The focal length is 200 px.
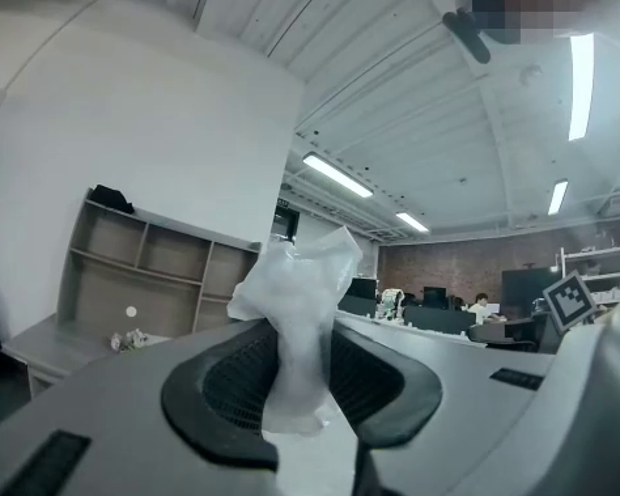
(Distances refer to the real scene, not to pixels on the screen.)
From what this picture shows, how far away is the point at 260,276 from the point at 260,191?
3.907ft

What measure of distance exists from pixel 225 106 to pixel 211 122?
0.17m

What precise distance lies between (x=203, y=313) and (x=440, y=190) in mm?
3780

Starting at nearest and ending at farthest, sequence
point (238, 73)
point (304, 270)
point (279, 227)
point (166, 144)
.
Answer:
point (304, 270) → point (166, 144) → point (238, 73) → point (279, 227)

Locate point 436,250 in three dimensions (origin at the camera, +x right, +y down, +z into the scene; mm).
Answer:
(3435, 144, 4925)

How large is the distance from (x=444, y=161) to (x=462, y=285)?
3.47 m

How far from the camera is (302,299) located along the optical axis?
0.10 metres

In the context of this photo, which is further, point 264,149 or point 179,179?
point 264,149

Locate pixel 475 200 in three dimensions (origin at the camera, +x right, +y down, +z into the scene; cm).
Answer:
(317.6, -80.1, 308.8)

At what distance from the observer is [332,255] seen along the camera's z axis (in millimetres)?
109

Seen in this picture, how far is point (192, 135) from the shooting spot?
915 mm

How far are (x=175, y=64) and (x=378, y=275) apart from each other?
251.22 inches

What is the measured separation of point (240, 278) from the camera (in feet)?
3.64

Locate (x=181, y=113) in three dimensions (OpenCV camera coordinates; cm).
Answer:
(-75.8, -77.2, 85.6)

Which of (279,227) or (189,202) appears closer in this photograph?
(189,202)

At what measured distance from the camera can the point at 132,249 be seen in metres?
0.76

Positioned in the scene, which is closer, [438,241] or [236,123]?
[236,123]

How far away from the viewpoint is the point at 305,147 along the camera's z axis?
7.884 feet

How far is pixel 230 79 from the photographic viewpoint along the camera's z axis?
103.0 centimetres

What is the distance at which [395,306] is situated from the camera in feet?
11.42

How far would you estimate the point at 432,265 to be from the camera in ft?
16.17

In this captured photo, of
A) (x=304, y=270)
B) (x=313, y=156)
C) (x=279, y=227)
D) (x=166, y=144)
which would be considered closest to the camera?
(x=304, y=270)

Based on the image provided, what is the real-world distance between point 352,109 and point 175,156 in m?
1.81
